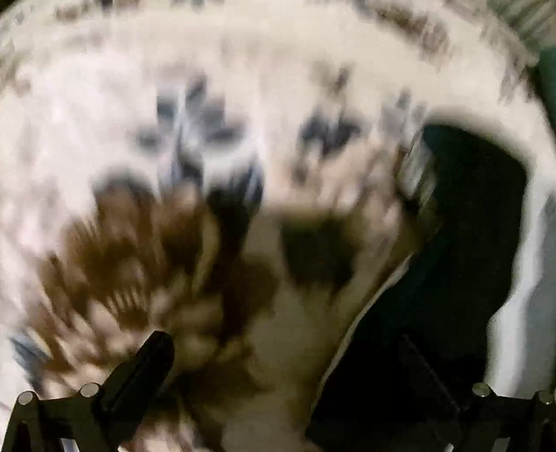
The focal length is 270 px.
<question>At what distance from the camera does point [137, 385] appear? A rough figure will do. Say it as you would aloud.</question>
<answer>Seven centimetres.</answer>
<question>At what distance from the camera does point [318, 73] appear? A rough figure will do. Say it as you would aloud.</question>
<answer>Seventeen centimetres.</answer>
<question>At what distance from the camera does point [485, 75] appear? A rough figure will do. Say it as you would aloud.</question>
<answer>Twenty-eight centimetres.</answer>
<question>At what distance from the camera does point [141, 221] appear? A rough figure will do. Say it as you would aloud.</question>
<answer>Twelve centimetres.</answer>
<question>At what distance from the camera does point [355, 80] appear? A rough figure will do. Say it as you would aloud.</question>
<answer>Eighteen centimetres.</answer>
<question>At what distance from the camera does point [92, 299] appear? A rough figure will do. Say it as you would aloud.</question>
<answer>Ten centimetres.</answer>
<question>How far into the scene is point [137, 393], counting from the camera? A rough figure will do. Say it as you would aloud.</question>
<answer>Seven centimetres.</answer>
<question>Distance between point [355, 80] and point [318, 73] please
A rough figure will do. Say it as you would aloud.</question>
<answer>Three centimetres.</answer>
